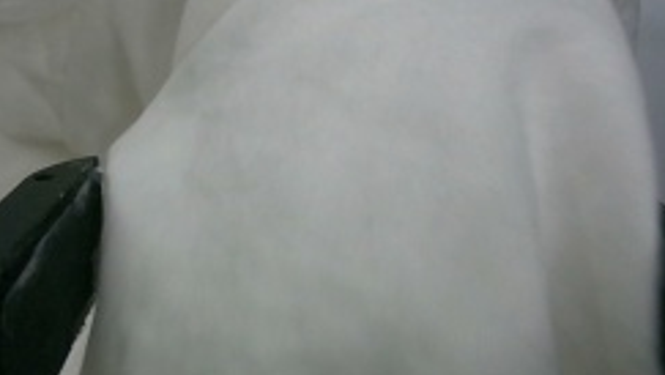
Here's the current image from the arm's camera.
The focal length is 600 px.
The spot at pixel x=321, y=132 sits 3.1 in from the camera.
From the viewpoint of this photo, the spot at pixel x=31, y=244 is 2.7 in away.
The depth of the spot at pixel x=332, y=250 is 2.9 in.
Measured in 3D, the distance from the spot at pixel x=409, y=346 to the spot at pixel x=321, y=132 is 1.1 in.
